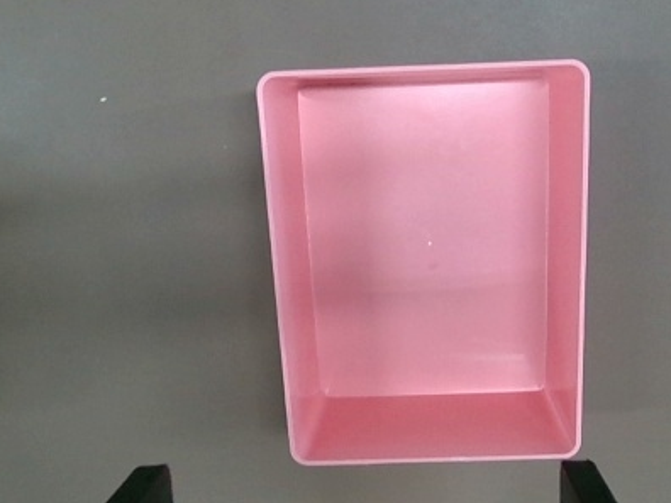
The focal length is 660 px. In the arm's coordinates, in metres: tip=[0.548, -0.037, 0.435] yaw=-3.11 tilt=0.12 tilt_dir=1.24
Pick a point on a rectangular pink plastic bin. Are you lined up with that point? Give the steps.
Rectangular pink plastic bin: at (427, 185)
Going straight down, the gripper lands at: (414, 189)
Gap right in the image: about 0.012 m
Gap up in the image: about 0.005 m
Image right, in the arm's axes = (cos(yaw), sin(yaw)) = (cos(-3.11), sin(-3.11)) = (-1.000, -0.032)
Image up, in the arm's axes = (-sin(yaw), cos(yaw)) = (0.032, -1.000)
Move = gap right * image right + gap up * image up = 0.012 * (-1.000, -0.032) + 0.005 * (0.032, -1.000) = (-0.012, -0.005) m
Goal = tip + move = (0.548, -0.037) + (-0.012, -0.005) = (0.536, -0.042) m
Distance to move = sqrt((-0.012)^2 + (-0.005)^2) = 0.013 m
Lined up (within 0.02 m)? 0.013 < 0.02, so yes
